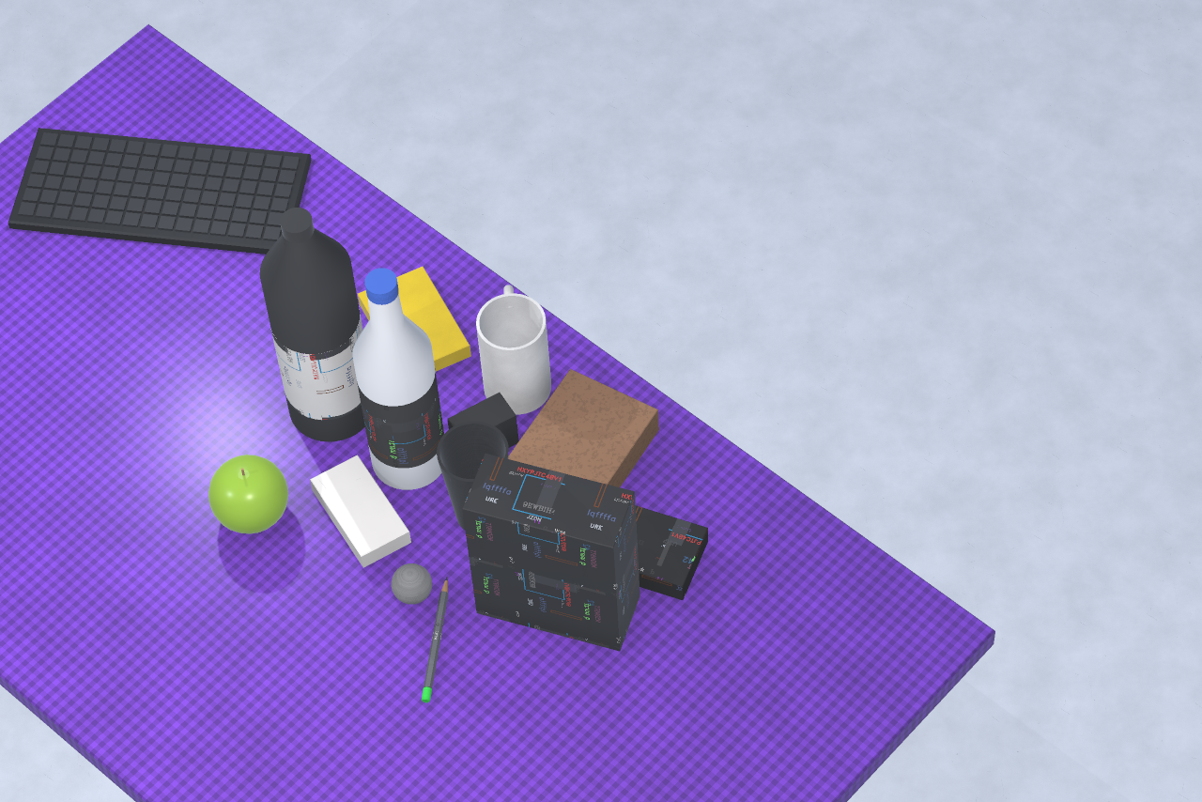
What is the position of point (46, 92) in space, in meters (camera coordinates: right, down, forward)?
(-0.750, -0.417, 4.148)

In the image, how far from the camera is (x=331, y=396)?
302.9cm

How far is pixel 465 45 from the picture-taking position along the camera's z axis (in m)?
4.168

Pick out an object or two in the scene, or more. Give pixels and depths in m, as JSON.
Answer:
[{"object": "box", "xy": [589, 432], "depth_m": 3.043}, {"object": "ball", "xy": [411, 583], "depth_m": 2.955}]

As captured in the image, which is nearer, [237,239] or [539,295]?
[237,239]

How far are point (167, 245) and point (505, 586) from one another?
598mm

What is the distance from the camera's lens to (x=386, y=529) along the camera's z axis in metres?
3.007

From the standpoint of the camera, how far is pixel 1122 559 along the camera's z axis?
3.682 metres

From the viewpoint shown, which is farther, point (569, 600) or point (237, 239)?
point (237, 239)

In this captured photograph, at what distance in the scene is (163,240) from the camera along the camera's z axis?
323.4 centimetres

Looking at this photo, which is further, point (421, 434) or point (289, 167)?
point (289, 167)

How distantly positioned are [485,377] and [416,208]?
970 mm

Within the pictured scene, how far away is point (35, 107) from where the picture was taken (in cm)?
413.4

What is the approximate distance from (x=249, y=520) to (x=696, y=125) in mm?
1278

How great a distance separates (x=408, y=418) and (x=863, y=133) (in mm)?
1280

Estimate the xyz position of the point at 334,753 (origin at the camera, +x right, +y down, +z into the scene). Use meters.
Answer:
(-0.251, 0.333, 2.897)

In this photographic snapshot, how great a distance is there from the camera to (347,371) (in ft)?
9.872

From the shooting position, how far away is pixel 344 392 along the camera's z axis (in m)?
3.031
